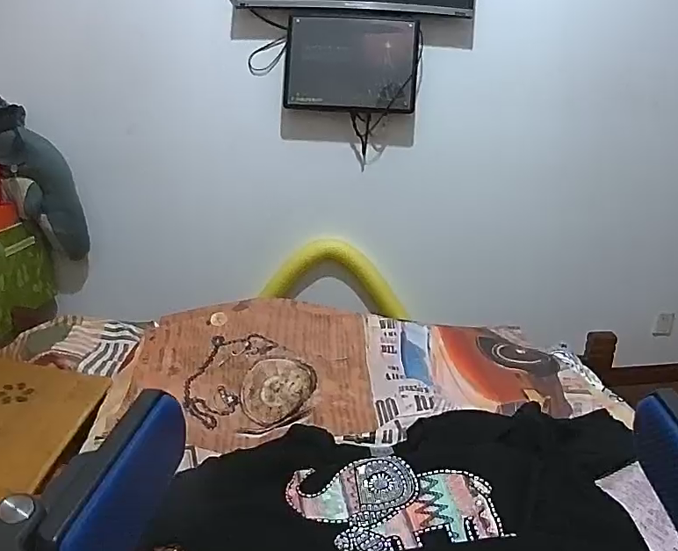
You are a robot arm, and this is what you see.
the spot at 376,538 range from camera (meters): 0.5
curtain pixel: No curtain in this image.
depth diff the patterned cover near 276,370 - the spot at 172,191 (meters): -0.8
